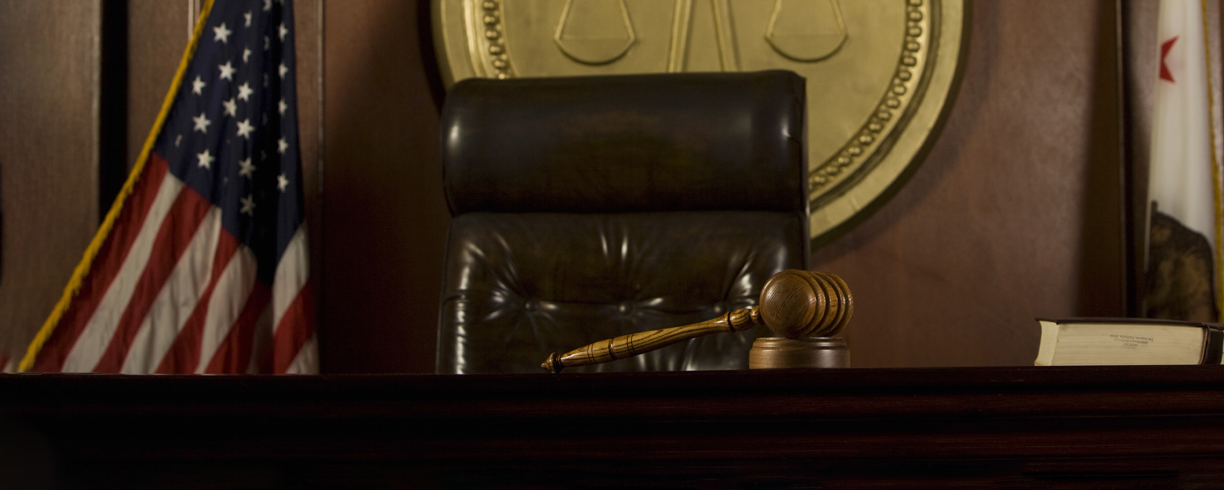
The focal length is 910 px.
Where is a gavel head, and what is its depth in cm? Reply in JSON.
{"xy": [805, 304], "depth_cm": 72.2}
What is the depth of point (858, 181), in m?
1.716
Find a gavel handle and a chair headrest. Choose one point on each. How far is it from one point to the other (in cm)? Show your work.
Gavel handle: pixel (650, 340), depth ≈ 77.0 cm
Chair headrest: pixel (628, 143), depth ≈ 129.5 cm
Offset in the image plane ≈ 22.5 cm
Depth offset = 129.5 − 77.0 = 52.5 cm
Straight-line distance = √(offset in the image plane² + depth offset²) = √(22.5² + 52.5²) = 57.1 cm
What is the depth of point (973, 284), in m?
1.757
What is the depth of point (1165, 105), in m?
1.616
